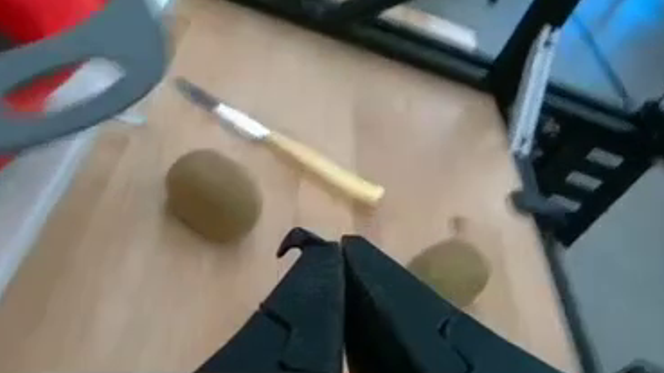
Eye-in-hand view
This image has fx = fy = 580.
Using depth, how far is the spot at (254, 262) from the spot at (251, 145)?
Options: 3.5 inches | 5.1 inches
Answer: 5.1 inches
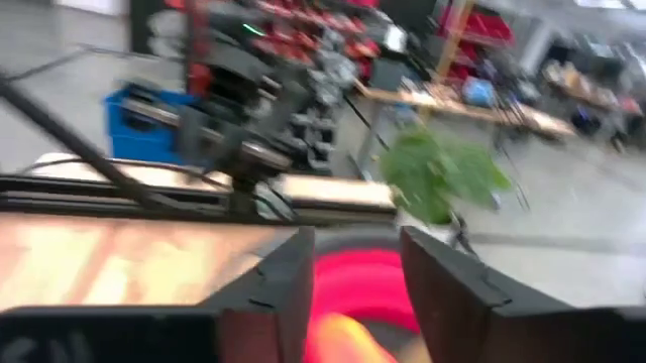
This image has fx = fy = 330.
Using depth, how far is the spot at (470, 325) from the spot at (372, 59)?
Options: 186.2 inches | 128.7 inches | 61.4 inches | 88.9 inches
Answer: 88.9 inches
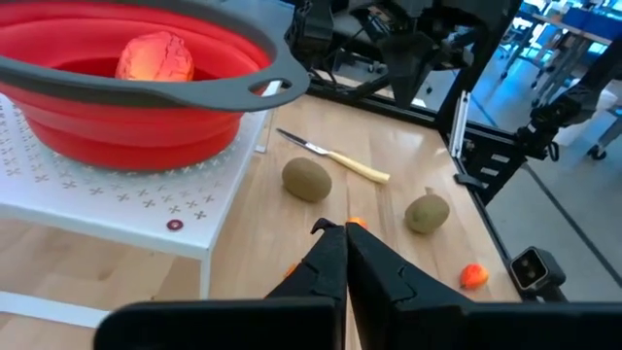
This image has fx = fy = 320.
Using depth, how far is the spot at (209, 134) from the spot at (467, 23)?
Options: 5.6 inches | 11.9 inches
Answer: 11.9 inches
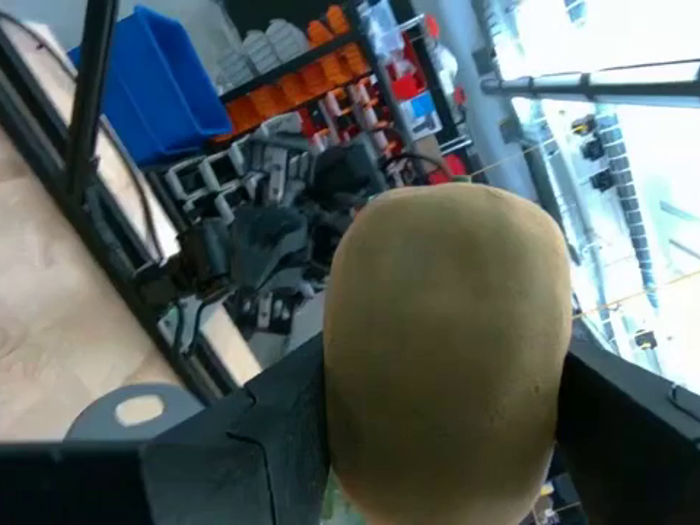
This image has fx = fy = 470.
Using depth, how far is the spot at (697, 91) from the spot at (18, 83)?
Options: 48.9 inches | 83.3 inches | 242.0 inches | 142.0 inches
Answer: 142.0 inches
